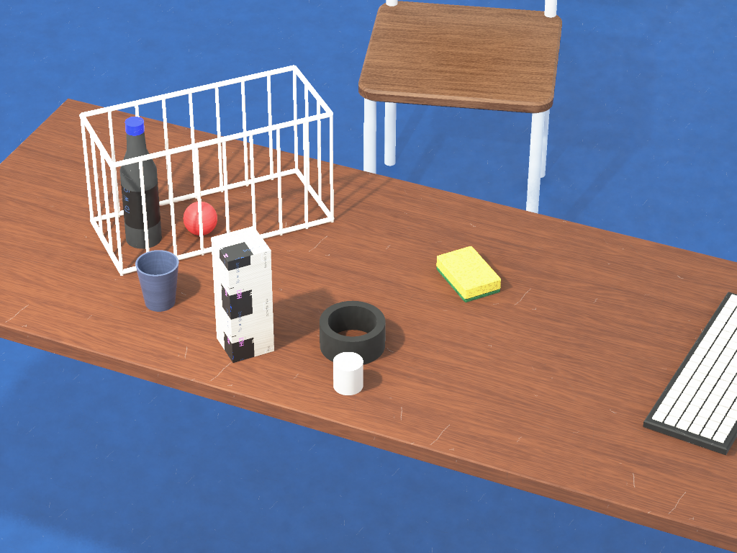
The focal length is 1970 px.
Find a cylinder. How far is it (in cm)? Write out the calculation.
Pixel: (347, 373)
Endpoints: (348, 352), (348, 394)
Size in pixels = 394 - 352 = 42 px
Real size ≈ 6.4 cm
Depth = focal length * real size / size in pixels = 1970 * 6.4 / 42 = 300.2 cm
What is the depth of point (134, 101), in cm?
322.0
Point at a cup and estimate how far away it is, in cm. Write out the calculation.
Pixel: (157, 279)
Endpoints: (156, 250), (156, 311)
Size in pixels = 311 - 250 = 61 px
Real size ≈ 9.7 cm
Depth = focal length * real size / size in pixels = 1970 * 9.7 / 61 = 313.3 cm
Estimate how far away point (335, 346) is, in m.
3.011
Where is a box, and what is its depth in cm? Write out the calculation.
Pixel: (243, 294)
Endpoints: (240, 230), (247, 358)
Size in pixels = sqrt((247 - 240)^2 + (358 - 230)^2) = 128 px
Real size ≈ 20.7 cm
Depth = focal length * real size / size in pixels = 1970 * 20.7 / 128 = 318.6 cm
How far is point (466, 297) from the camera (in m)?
3.146
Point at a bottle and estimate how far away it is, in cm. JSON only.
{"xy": [134, 189], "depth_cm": 319.4}
